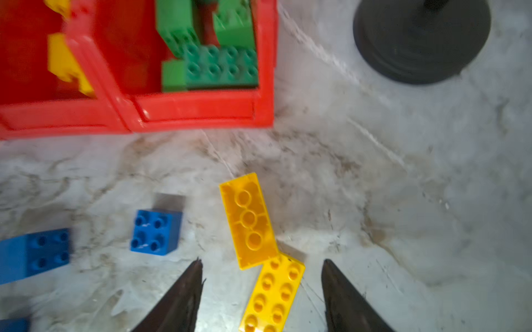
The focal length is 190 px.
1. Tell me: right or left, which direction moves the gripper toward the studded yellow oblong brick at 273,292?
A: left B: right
B
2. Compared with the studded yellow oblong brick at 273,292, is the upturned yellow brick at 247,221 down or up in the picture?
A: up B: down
A
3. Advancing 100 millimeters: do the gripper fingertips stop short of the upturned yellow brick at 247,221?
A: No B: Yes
A
